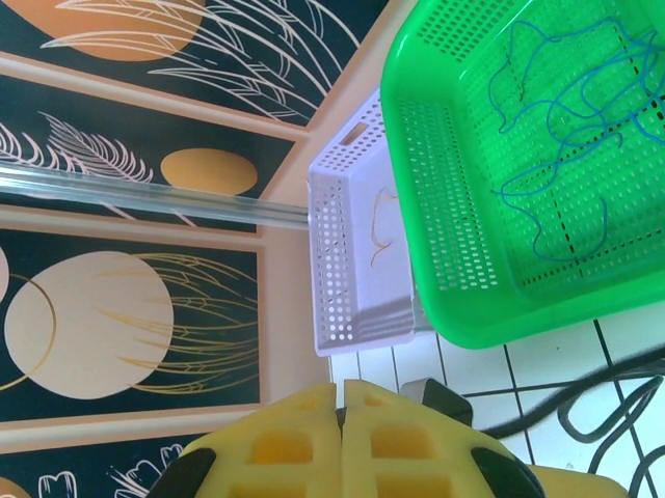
In terms of distance to the camera, between pixel (338, 382) and pixel (413, 261) the larger belongs to pixel (338, 382).
Pixel (86, 255) sits 28.7 inches from the camera.
The image puts pixel (525, 299) at a depth of 16.0 inches.
Behind pixel (477, 455), at a greater camera distance, sits pixel (24, 432), by 21.5 inches.
